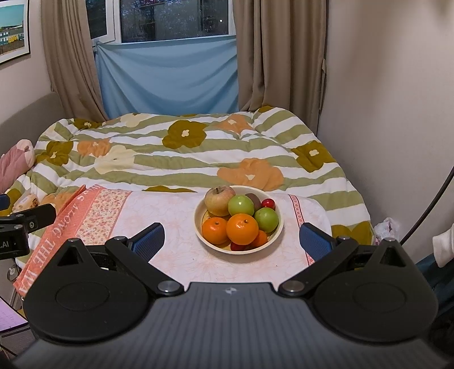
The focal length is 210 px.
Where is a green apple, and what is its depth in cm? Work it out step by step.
Position in the image: (240, 204)
Opposite edges: (227, 205), (254, 205)
Span in the image = 254 - 227 = 27 px
Physical span ≈ 5.3 cm
Distance = focal length × physical span / span in the image = 210 × 5.3 / 27 = 41.2 cm
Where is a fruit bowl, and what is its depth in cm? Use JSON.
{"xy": [224, 249], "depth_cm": 41.3}
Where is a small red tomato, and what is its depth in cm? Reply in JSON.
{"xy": [268, 203], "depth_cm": 46.3}
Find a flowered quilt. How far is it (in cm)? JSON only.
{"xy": [265, 149], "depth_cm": 100.8}
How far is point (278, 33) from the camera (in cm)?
108.6
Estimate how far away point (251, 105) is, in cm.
139.7
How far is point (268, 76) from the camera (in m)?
1.215
